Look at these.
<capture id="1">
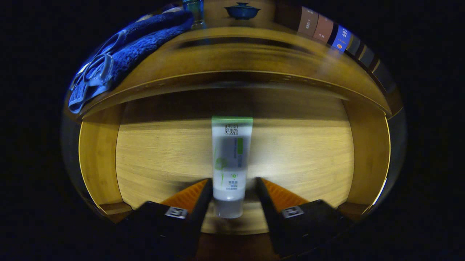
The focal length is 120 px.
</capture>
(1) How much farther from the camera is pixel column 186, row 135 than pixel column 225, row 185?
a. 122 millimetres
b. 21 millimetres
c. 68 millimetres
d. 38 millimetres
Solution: d
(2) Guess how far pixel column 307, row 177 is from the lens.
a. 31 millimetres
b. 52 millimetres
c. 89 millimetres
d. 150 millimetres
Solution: d
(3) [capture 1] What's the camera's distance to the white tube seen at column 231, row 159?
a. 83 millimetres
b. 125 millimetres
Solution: b
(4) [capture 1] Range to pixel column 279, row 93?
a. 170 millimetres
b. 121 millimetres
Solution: a
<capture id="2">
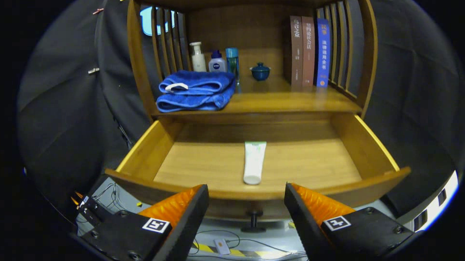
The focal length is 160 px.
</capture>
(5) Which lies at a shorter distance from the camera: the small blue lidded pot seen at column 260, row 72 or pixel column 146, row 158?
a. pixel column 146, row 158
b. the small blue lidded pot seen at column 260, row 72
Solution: a
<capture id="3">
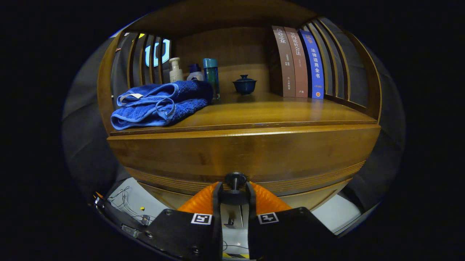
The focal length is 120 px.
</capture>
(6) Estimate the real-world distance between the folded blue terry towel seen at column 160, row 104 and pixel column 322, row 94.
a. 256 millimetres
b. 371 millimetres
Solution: b
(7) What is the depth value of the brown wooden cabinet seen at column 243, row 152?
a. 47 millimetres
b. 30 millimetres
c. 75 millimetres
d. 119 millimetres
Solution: d
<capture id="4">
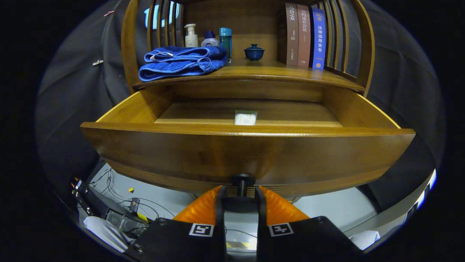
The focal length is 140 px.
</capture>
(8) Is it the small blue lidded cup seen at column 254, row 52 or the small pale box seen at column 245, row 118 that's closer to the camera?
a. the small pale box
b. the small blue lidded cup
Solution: a
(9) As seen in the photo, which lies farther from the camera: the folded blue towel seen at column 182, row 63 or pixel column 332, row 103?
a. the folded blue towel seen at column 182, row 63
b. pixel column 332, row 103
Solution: b
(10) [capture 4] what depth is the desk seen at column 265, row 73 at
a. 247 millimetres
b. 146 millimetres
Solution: a
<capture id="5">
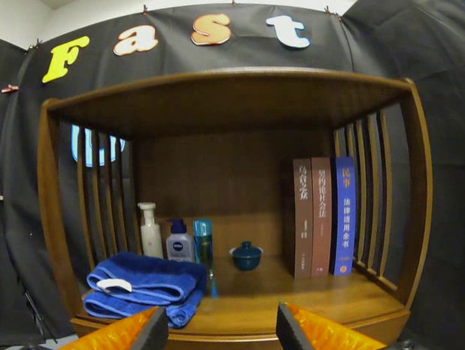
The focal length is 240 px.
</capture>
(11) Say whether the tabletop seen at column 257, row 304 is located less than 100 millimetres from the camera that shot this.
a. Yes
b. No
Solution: b
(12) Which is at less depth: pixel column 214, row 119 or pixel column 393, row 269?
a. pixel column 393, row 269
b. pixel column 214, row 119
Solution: b
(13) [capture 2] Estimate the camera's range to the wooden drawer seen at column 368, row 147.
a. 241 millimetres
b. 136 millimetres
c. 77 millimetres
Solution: a
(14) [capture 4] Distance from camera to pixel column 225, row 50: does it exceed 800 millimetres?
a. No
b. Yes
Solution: a
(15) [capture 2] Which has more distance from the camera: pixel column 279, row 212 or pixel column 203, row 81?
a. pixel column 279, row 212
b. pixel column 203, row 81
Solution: b
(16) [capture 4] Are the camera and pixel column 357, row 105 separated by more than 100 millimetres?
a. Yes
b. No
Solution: a
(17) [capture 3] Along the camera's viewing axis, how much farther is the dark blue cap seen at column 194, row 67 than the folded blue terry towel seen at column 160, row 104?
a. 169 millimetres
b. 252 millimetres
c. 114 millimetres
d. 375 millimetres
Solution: a
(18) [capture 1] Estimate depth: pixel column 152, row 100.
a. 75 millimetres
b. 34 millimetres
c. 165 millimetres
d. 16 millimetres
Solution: c
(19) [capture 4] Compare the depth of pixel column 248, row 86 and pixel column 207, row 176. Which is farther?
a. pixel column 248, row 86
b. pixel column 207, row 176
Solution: a
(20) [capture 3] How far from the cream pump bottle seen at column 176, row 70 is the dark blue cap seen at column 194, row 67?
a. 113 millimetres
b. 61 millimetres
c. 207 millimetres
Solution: b
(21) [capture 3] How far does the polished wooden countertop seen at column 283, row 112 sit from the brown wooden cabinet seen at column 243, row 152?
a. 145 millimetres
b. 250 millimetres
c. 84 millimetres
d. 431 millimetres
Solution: c
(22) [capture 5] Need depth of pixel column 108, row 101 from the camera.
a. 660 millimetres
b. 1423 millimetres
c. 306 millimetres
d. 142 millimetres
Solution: c
